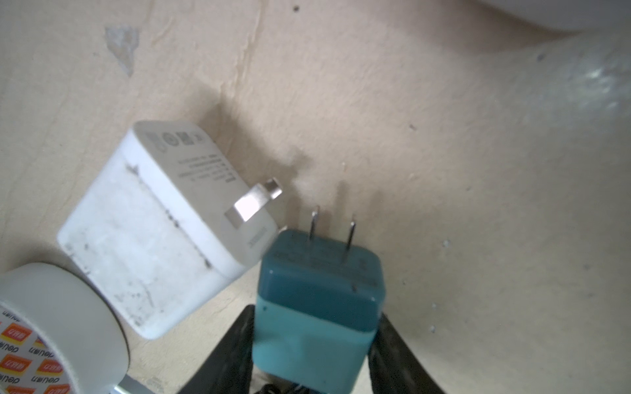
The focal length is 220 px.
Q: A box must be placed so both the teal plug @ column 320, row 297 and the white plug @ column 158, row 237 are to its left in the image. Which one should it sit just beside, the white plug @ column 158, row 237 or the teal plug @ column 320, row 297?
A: the teal plug
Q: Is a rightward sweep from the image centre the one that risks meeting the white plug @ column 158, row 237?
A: no
